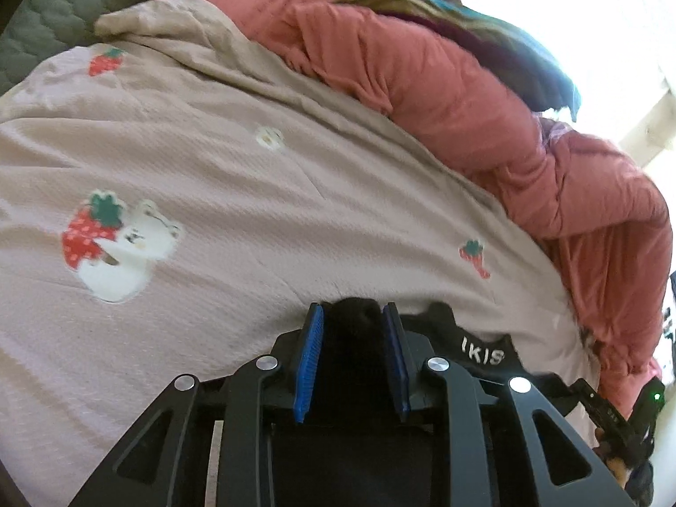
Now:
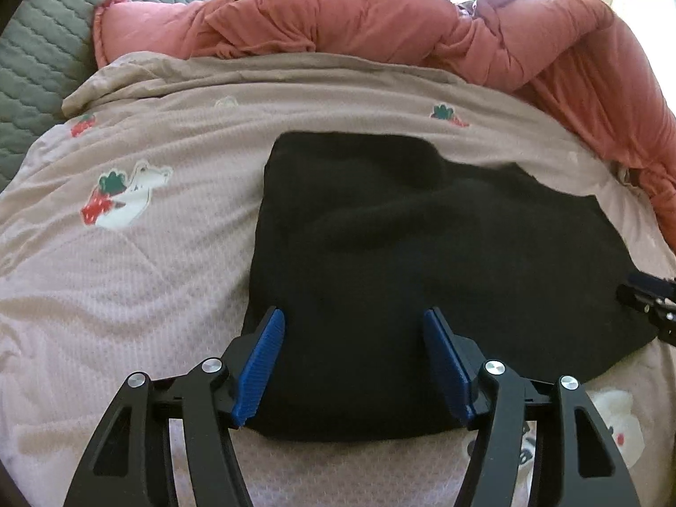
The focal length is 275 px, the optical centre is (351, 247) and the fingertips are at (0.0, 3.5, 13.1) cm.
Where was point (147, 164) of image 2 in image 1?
[154, 209]
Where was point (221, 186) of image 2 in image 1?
[240, 302]
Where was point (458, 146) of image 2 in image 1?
[472, 307]
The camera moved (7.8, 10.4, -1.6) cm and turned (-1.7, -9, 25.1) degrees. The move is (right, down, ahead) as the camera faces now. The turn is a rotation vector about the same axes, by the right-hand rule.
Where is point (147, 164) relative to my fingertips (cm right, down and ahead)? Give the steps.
Same point in image 1: (154, 209)
Lens distortion: too large to triangulate
Depth by eye ≈ 20.3 cm
Right of the camera ≈ -19.8 cm
Down from the camera ≈ -8.0 cm
From the fingertips = (right, down, depth) - fingertips = (-19.8, -8.0, 20.3) - (0.0, 3.5, 13.1) = (-19.8, -11.5, 7.2) cm
Would the fingertips close on that exact spot? no
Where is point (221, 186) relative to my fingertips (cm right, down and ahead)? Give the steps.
Same point in image 1: (240, 302)
Lens distortion: too large to triangulate
Depth by eye ≈ 19.9 cm
Right of the camera ≈ -10.4 cm
Down from the camera ≈ -4.9 cm
From the fingertips = (right, down, depth) - fingertips = (-10.4, -4.9, 19.9) - (0.0, 3.5, 13.1) = (-10.4, -8.4, 6.8) cm
Would the fingertips close on that exact spot? no
